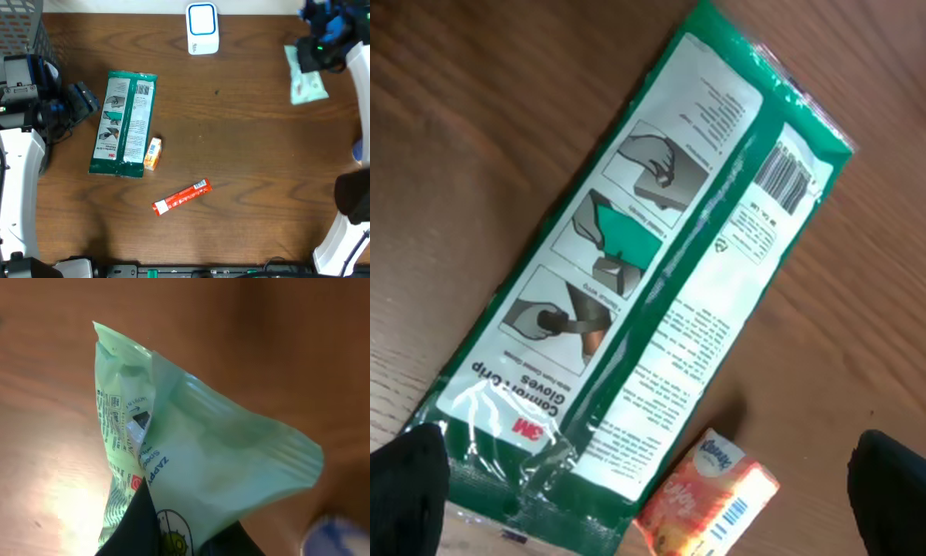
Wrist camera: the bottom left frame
Where is the packet at pixel (200, 439) vertically relative to where my hand is pointing, in the wrist camera image? -> 2.5 centimeters up
Where along the depth axis is the packet at pixel (200, 439), counting from the camera? -> 8.0 centimeters
